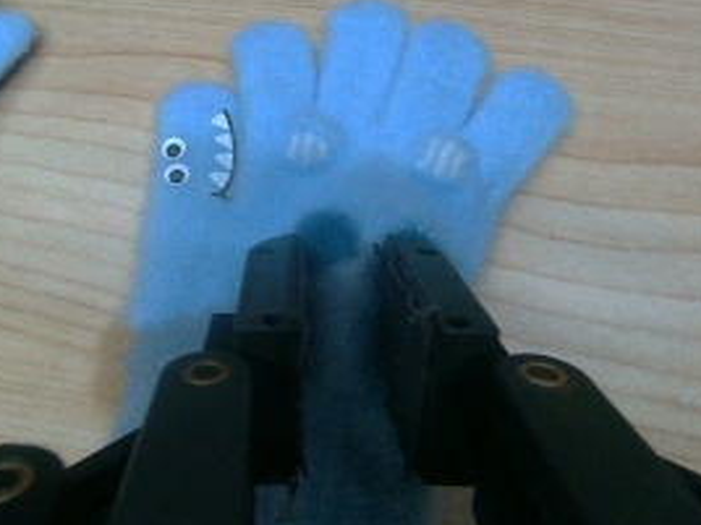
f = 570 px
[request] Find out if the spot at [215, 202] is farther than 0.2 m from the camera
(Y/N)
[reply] N
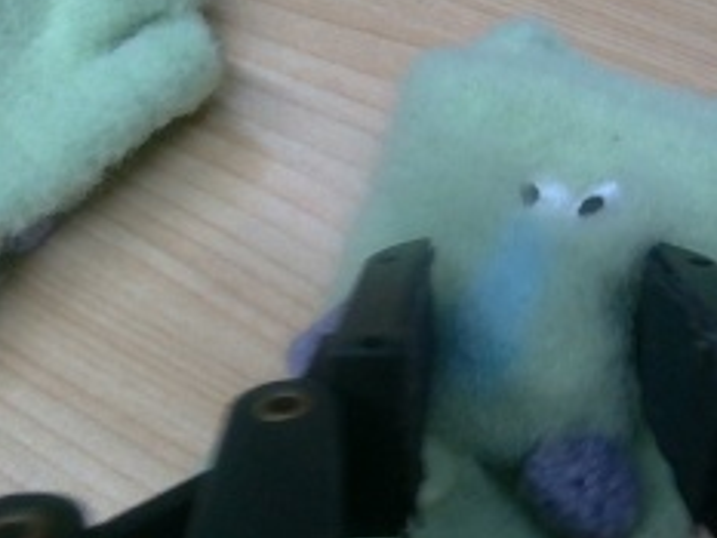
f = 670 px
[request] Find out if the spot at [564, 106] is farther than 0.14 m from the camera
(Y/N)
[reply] N
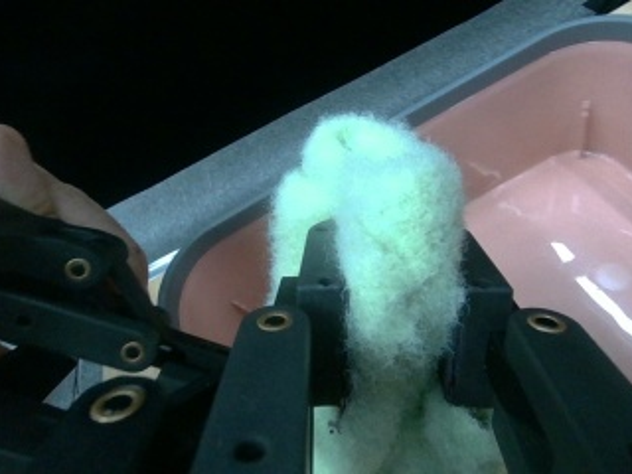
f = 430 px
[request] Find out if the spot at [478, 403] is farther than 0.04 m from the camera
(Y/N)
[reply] Y
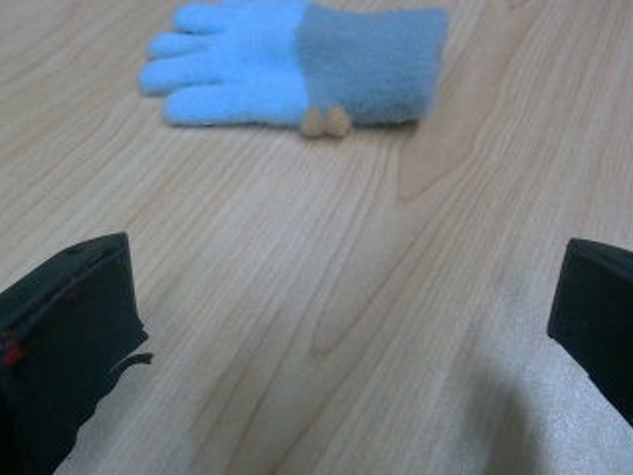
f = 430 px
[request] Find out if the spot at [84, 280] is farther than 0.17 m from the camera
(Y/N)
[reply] N
